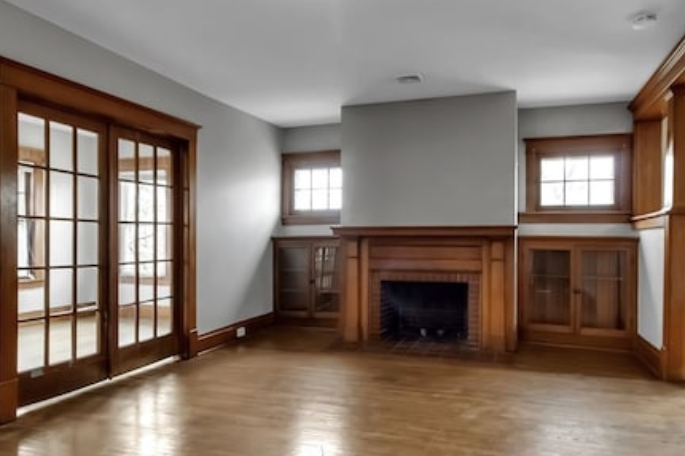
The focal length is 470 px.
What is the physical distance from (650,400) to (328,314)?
3.87 metres

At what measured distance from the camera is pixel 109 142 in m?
4.06

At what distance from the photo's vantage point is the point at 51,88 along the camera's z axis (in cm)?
351

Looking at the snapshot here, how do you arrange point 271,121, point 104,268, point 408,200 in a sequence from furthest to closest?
point 271,121, point 408,200, point 104,268

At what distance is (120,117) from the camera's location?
13.3ft

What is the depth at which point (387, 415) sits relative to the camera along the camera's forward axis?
3.04m

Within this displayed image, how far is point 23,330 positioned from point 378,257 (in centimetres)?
327

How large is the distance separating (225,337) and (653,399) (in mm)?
4167

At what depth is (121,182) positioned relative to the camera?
4221mm

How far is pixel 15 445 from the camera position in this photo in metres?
2.74

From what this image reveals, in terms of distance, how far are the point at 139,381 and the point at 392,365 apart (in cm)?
217

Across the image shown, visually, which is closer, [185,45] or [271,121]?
[185,45]

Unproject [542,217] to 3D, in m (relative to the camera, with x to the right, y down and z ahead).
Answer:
(2.30, -0.11, 5.19)

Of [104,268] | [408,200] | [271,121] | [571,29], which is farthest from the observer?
[271,121]

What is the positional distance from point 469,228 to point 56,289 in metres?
3.68

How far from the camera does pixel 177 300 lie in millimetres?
4773

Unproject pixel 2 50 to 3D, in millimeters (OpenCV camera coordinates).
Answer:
(-2120, -1103, 3221)

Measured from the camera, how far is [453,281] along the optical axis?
5003mm

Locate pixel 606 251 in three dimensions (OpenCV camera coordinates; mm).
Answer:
(2914, 259, 4920)

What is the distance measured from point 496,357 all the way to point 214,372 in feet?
8.80

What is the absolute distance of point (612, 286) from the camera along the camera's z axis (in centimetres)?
489

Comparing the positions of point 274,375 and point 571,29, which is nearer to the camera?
point 571,29
